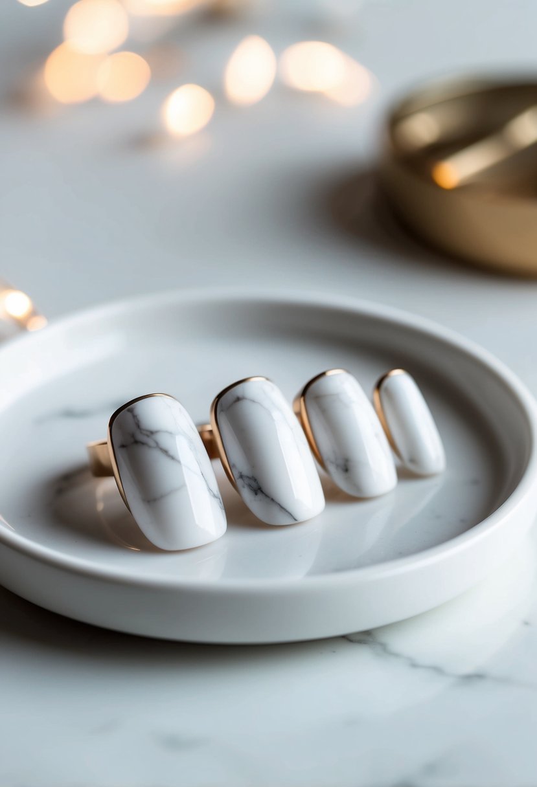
<question>Would you mind estimating how wide the marble press-on nail at pixel (166,474) is? (Unit: centimetres) A rough figure will do.</question>
<answer>1 cm</answer>
